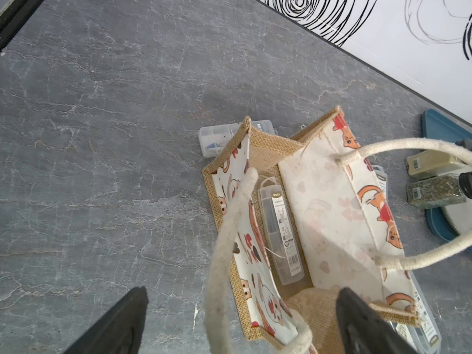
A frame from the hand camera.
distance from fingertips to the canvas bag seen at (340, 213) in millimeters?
239
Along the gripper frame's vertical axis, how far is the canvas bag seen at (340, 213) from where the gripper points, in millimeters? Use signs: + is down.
98
